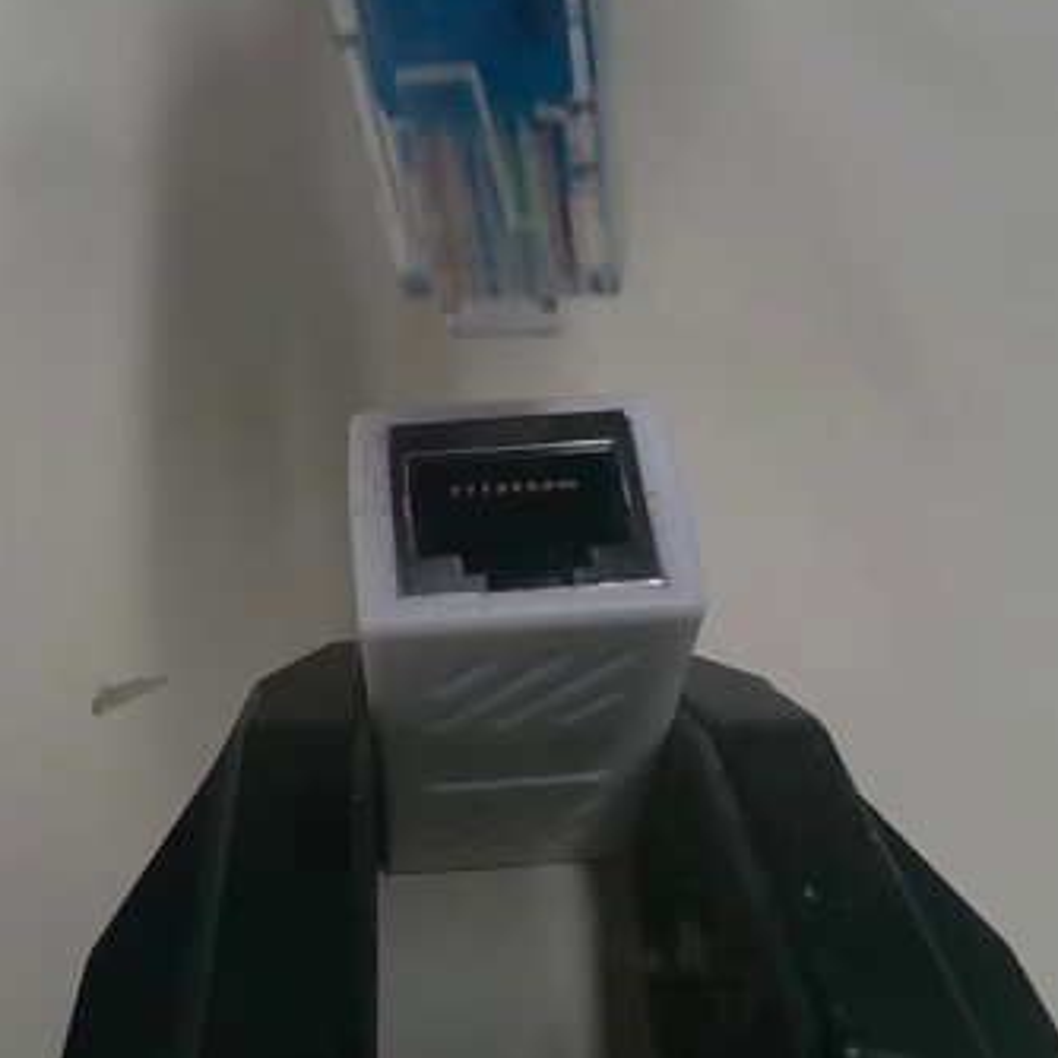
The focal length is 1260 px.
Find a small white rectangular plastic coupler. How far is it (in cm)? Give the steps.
Pixel: (527, 701)
Endpoints: (363, 646), (701, 618)
Apparent size = √((701 − 363)² + (646 − 618)²) = 339 px
Physical size ≈ 2.0 cm
Depth = focal length × physical size / apparent size = 1260 × 2.0 / 339 = 7.4 cm
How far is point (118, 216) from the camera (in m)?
0.15
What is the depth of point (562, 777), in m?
0.09
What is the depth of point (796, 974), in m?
0.06
